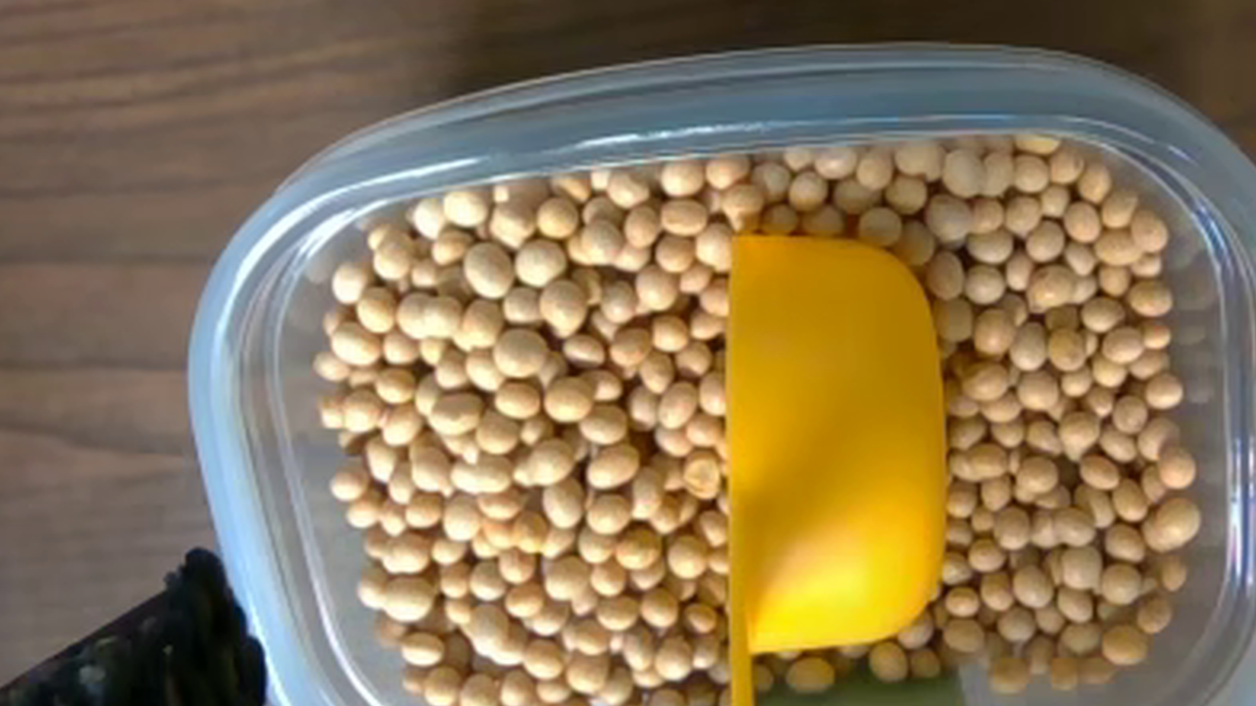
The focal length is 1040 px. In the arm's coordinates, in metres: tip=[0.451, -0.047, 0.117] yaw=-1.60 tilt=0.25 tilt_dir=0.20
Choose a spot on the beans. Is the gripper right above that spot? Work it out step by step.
Beans: pixel (522, 423)
Where the gripper would land: (758, 431)
Offset right in the image ≈ -0.038 m
Offset up in the image ≈ -0.005 m
Image right, in the arm's axes = (cos(yaw), sin(yaw)) = (cos(-1.60), sin(-1.60)) = (-0.029, -1.000)
Image up, in the arm's axes = (-sin(yaw), cos(yaw)) = (1.000, -0.029)
Move = offset right × image right + offset up × image up = -0.038 × (-0.029, -1.000) + (-0.005) × (1.000, -0.029) = (-0.004, 0.038) m
Goal = tip + move = (0.451, -0.047) + (-0.004, 0.038) = (0.447, -0.009) m
Length of the move = √((-0.004)² + 0.038²) = 0.038 m
Lined up (within 0.02 m)? 0.038 ≥ 0.02, so no
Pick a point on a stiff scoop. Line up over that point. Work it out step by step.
Stiff scoop: pixel (835, 439)
Where the gripper would land: (758, 431)
Offset right in the image ≈ 0.011 m
Offset up in the image ≈ -0.001 m
Image right, in the arm's axes = (cos(yaw), sin(yaw)) = (cos(-1.60), sin(-1.60)) = (-0.029, -1.000)
Image up, in the arm's axes = (-sin(yaw), cos(yaw)) = (1.000, -0.029)
Move = offset right × image right + offset up × image up = 0.011 × (-0.029, -1.000) + (-0.001) × (1.000, -0.029) = (-0.001, -0.011) m
Goal = tip + move = (0.451, -0.047) + (-0.001, -0.011) = (0.450, -0.058) m
Length of the move = √((-0.001)² + (-0.011)²) = 0.011 m
Lined up already (within 0.02 m)? 0.011 < 0.02, so yes
